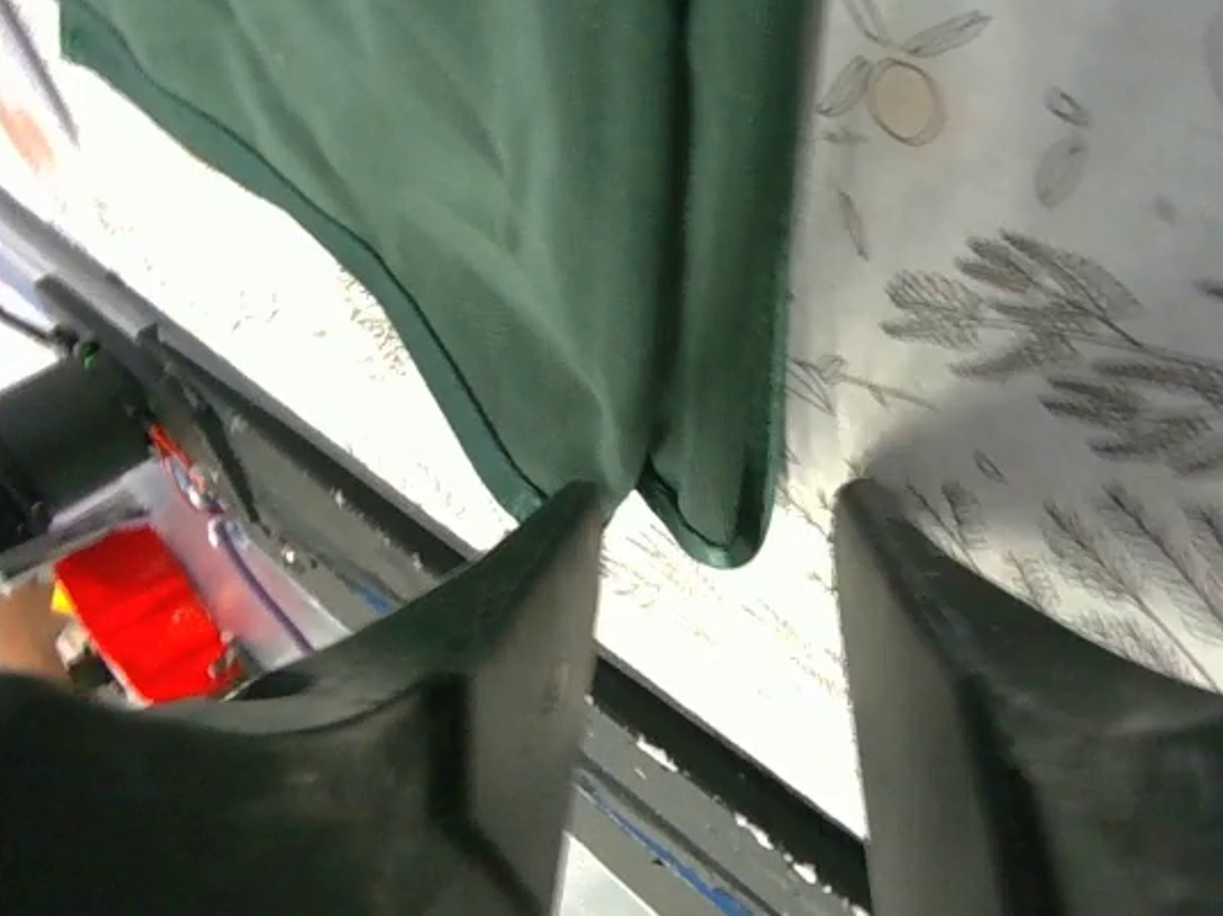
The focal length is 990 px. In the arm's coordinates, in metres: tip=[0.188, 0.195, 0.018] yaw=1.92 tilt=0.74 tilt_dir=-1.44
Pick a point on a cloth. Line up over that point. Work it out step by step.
Cloth: pixel (452, 21)
Going straight down, the gripper lands at: (756, 465)
Error right in the image ≈ -0.061 m
Error up in the image ≈ 0.055 m
Image right, in the arm's axes = (cos(yaw), sin(yaw)) = (cos(1.92), sin(1.92)) = (-0.342, 0.940)
Image up, in the arm's axes = (-sin(yaw), cos(yaw)) = (-0.940, -0.342)
Move = error right × image right + error up × image up = -0.061 × (-0.342, 0.940) + 0.055 × (-0.940, -0.342) = (-0.031, -0.076) m
New position = tip + move = (0.188, 0.195) + (-0.031, -0.076) = (0.157, 0.119) m
Length of the move = √((-0.031)² + (-0.076)²) = 0.082 m
Lined up to begin with (within 0.02 m)? 0.082 ≥ 0.02, so no
